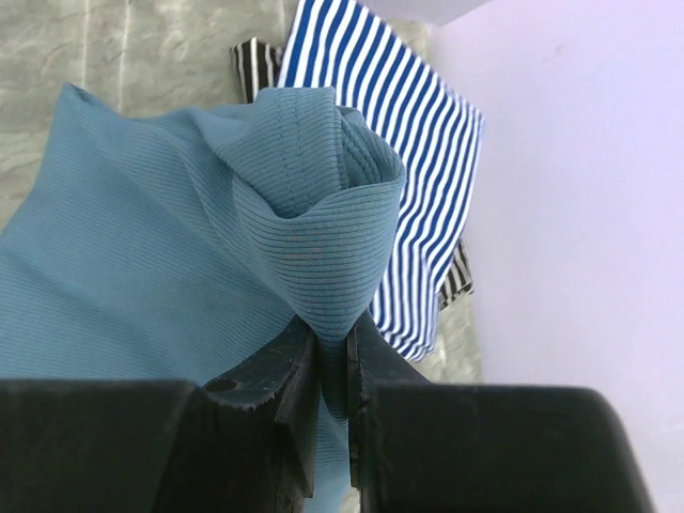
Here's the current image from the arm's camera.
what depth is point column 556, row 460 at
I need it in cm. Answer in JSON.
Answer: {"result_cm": 3.0}
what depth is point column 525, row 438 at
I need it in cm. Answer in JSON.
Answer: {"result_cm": 3.1}
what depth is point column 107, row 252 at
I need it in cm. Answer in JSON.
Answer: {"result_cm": 16.4}
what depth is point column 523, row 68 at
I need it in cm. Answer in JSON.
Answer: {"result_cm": 36.9}
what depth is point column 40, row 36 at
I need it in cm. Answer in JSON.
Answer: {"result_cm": 19.4}
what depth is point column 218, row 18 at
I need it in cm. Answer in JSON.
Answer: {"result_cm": 25.3}
